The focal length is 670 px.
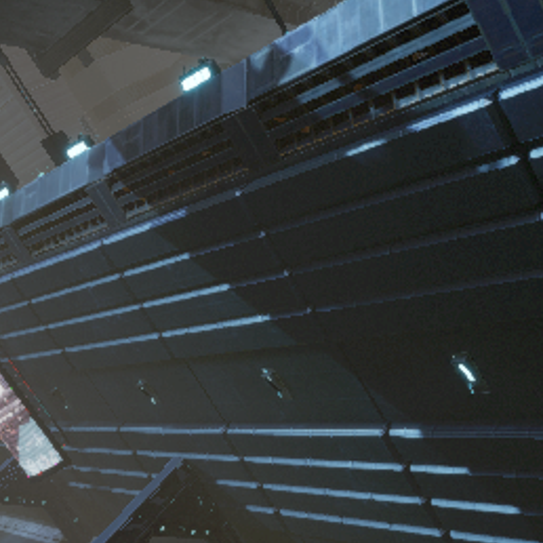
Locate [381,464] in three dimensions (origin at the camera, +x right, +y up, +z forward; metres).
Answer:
(2.58, -4.14, 15.79)

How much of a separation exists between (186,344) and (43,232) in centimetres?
590

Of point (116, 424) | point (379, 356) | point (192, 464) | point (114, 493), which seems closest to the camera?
point (379, 356)

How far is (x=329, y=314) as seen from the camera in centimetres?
1378

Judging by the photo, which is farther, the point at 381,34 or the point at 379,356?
the point at 379,356

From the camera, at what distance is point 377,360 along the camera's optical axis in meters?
14.0

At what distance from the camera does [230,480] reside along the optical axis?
70.0 ft

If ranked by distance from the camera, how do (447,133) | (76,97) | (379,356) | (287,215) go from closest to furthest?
(447,133) → (287,215) → (379,356) → (76,97)

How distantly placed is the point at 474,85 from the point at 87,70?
34.4 metres

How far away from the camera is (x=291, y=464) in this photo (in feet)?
59.9

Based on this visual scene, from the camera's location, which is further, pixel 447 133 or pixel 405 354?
pixel 405 354

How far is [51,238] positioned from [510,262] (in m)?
14.7

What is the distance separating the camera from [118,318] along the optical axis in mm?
19805

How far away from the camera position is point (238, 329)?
16241 mm

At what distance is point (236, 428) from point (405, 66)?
12053 mm

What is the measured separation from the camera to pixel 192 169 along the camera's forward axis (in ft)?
48.2

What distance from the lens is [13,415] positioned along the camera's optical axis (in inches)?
1234

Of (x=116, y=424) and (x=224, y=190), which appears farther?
(x=116, y=424)

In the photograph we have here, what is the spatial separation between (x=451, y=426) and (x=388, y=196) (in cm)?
529

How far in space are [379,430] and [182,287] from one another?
5.60 meters

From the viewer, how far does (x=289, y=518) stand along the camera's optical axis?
20089 millimetres

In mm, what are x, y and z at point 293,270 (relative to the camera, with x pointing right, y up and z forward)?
(521, 104, 13808)

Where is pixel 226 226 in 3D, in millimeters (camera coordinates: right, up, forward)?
(-838, 1022, 14287)
